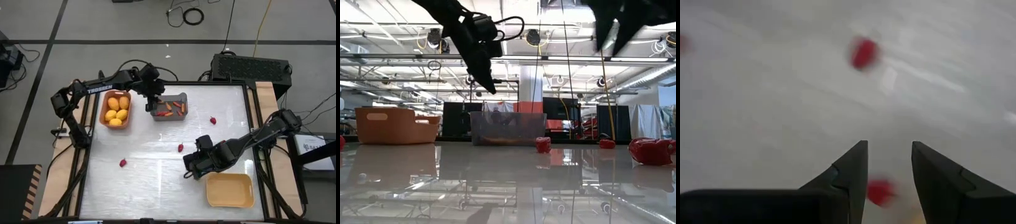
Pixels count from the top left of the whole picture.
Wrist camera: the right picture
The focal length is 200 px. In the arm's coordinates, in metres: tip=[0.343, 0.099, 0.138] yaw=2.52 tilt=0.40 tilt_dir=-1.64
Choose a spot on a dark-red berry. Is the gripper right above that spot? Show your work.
Dark-red berry: at (881, 191)
Where the gripper would land: (906, 125)
Offset right in the image ~ -0.030 m
Offset up in the image ~ -0.083 m
Image right, in the arm's axes = (cos(yaw), sin(yaw)) = (cos(2.52), sin(2.52)) = (-0.813, 0.582)
Image up, in the arm's axes = (-sin(yaw), cos(yaw)) = (-0.582, -0.813)
Move = offset right * image right + offset up * image up = -0.030 * (-0.813, 0.582) + (-0.083) * (-0.582, -0.813) = (0.073, 0.050) m
New position = tip + move = (0.343, 0.099) + (0.073, 0.050) = (0.416, 0.149) m
Distance to move = sqrt(0.073**2 + 0.050**2) = 0.088 m
Lined up (within 0.02 m)? 0.088 >= 0.02, so no
